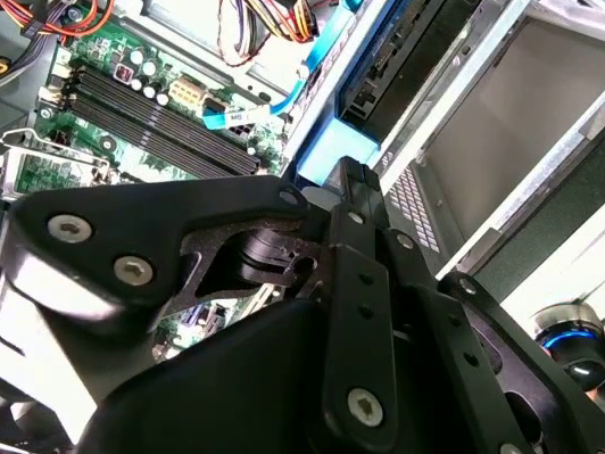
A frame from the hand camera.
In the real scene, the spot at (x=491, y=194) and the spot at (x=190, y=15) are separated by 8 inches, point to point.
Straight-line distance, the spot at (x=539, y=92) to the spot at (x=540, y=5): 2 inches.
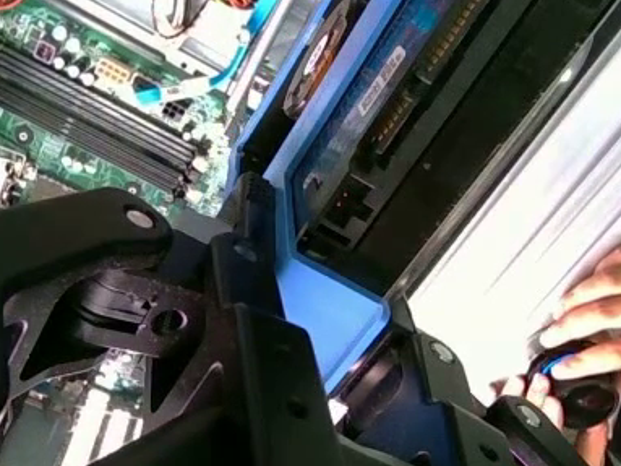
In the real scene, the spot at (x=427, y=65) and the spot at (x=28, y=257) are separated by 3 inches, point to point.
Straight-line distance, the spot at (x=524, y=60) to the spot at (x=169, y=393): 4 inches.
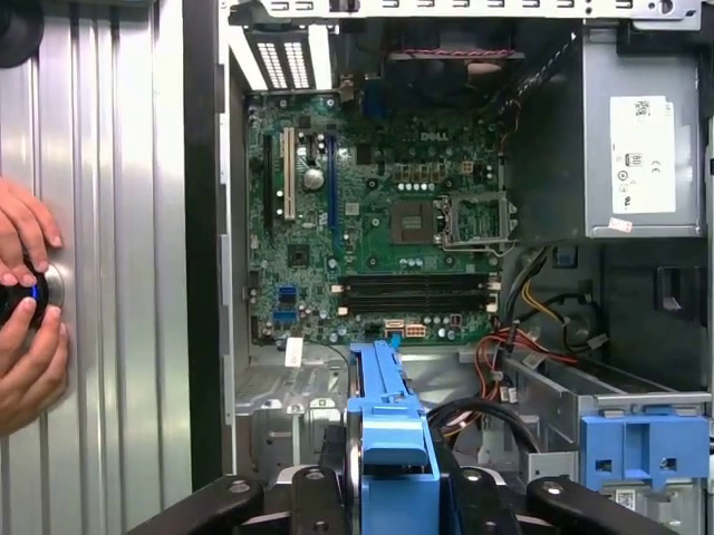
In the real scene, the spot at (x=36, y=494) and the spot at (x=499, y=323) are separated by 19 inches, point to point.
Straight-line distance, the spot at (x=223, y=488) to the spot at (x=35, y=120): 19 inches.
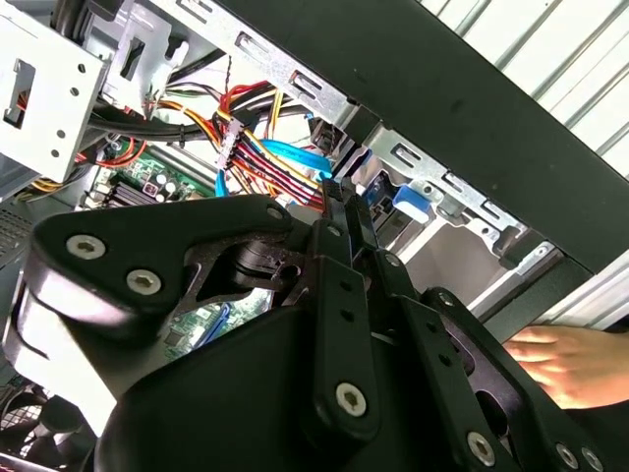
In the real scene, the spot at (x=75, y=121) and the spot at (x=176, y=295) are separated by 5 inches, point to point.
Straight-line distance, the spot at (x=137, y=173) to the spot at (x=51, y=148): 7 inches.
